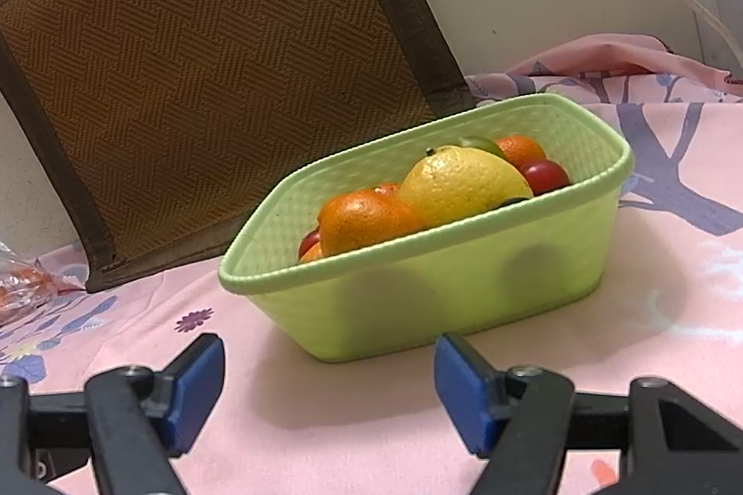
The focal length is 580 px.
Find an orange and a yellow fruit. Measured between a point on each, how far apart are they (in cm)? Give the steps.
Orange: pixel (363, 217), depth ≈ 22.1 cm
Yellow fruit: pixel (457, 183), depth ≈ 23.1 cm
Difference in the image plane ≈ 4.2 cm
Depth difference = 23.1 − 22.1 = 1.0 cm
Distance = √(difference in the image plane² + depth difference²) = √(4.2² + 1.0²) = 4.3 cm
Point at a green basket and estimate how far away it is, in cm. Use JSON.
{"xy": [501, 266], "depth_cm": 20.1}
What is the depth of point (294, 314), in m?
0.222
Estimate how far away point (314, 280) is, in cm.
20.7
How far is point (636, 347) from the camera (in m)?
0.174
